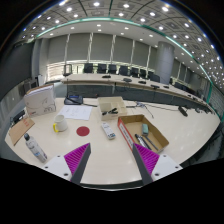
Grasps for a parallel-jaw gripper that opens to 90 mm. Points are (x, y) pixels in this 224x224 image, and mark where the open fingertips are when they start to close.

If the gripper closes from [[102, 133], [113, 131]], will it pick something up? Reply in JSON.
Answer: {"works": true}

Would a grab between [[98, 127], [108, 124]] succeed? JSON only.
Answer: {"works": false, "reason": "slips"}

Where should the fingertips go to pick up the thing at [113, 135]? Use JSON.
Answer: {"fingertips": [[103, 135], [114, 132]]}

